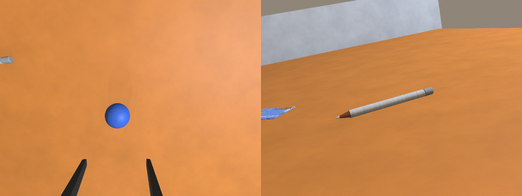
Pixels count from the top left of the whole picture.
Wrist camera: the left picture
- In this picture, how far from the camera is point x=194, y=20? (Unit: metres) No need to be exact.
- about 0.23 m
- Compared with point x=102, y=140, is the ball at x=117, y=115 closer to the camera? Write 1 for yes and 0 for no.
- 1
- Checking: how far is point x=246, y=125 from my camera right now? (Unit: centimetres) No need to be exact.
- about 28 cm
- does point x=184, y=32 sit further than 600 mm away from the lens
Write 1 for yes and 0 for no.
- 0
